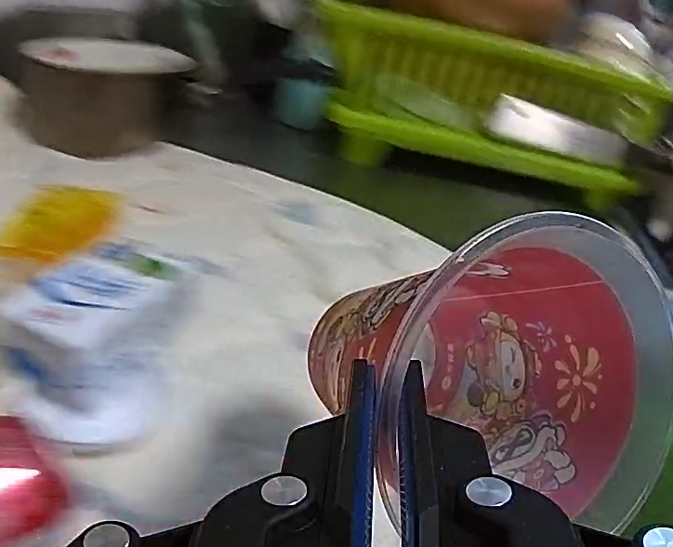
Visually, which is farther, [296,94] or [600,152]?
[296,94]

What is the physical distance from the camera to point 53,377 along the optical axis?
266mm

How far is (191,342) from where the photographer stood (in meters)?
0.356

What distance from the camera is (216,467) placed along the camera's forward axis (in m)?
0.284

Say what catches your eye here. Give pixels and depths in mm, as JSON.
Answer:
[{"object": "red printed plastic cup", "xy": [503, 366], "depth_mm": 167}]

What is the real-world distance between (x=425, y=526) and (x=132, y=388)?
275 millimetres

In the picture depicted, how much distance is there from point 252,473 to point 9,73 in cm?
61.4

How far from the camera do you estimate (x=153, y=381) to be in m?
0.324

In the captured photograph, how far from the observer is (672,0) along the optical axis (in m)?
0.775

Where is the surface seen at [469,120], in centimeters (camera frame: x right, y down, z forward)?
(14.5, -16.7, 60.0)

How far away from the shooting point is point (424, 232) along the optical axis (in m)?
0.542

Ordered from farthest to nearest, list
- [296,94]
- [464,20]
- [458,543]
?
[296,94], [464,20], [458,543]

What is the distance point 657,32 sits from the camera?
0.750m

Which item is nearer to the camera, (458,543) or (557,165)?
(458,543)

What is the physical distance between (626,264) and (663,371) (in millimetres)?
36

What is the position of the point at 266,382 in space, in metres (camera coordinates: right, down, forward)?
(-0.042, 0.065, 0.339)

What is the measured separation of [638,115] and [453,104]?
0.215 meters

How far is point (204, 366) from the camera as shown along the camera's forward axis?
34.2 centimetres
